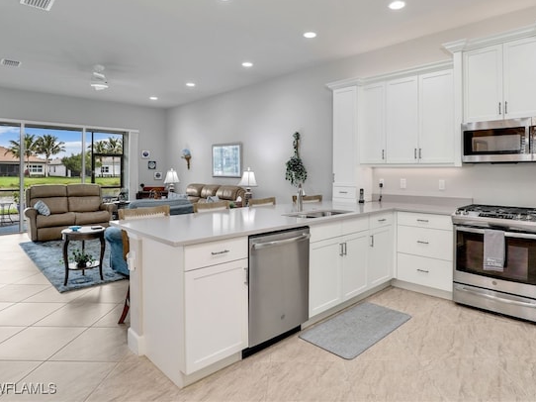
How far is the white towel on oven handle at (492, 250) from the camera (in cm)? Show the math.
Opposite edges: (494, 230), (494, 271)
Actual size ~ 37.3 cm
Size in the image = 271 - 230 = 41 px
Focal length ~ 340 px
Distance from the camera = focal length * actual size / size in the image = 340 * 37.3 / 41 = 309.3 cm
